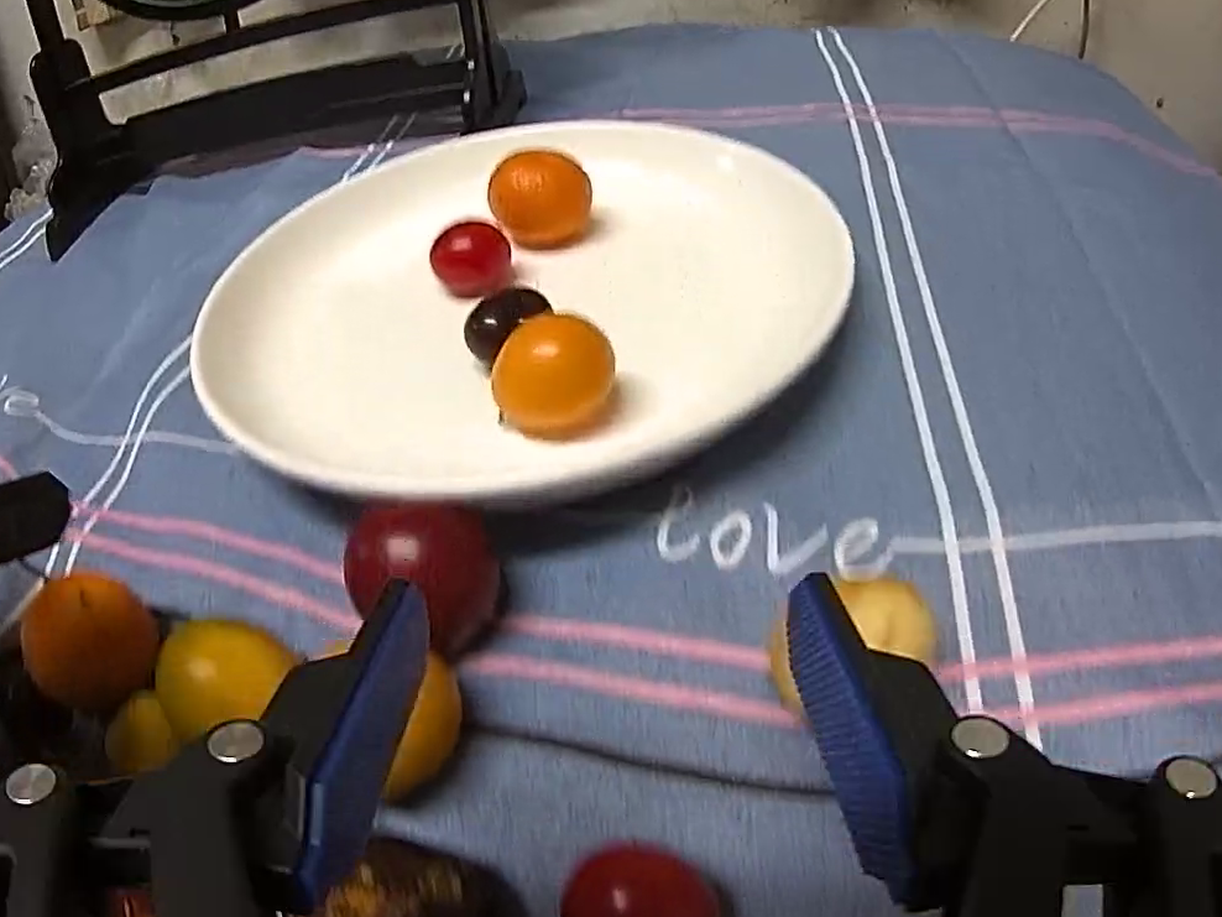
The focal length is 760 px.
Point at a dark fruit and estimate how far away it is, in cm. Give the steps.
Position in the image: (487, 324)
Opposite edges: (469, 348), (533, 290)
Size in pixels = sqrt((533 - 469)^2 + (348 - 290)^2) = 86 px
Physical size ≈ 3.0 cm
Distance = focal length * physical size / size in pixels = 760 * 3.0 / 86 = 26.5 cm
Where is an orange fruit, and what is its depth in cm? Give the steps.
Position in the image: (543, 196)
Opposite edges: (487, 198), (591, 198)
Size in pixels = 591 - 487 = 104 px
Physical size ≈ 4.5 cm
Distance = focal length * physical size / size in pixels = 760 * 4.5 / 104 = 32.9 cm
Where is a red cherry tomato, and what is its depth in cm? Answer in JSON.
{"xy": [638, 906], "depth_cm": 11.8}
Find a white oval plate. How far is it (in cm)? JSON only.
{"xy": [715, 262], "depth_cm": 30.3}
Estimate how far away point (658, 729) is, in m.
0.17
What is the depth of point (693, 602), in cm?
19.4
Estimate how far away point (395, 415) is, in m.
0.26
